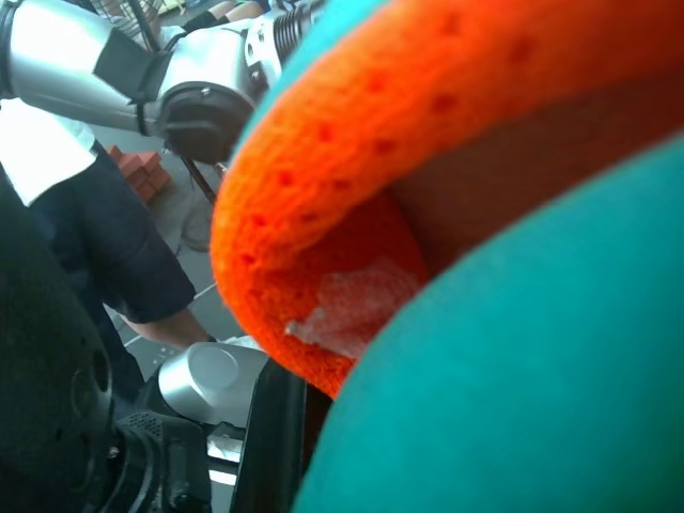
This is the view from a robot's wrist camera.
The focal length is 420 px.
> Measure the straight-line distance from the spot at (364, 75) to the spot at (41, 80). In centimetres, please.
29.1
> distance camera the spot at (41, 80)
In centimetres, please.
25.8
> Which is closest to the camera between the spot at (106, 26) and the spot at (475, 257)?
spot at (475, 257)
> Could you figure out which of the spot at (576, 387) and the spot at (202, 105) is farther away?
spot at (202, 105)
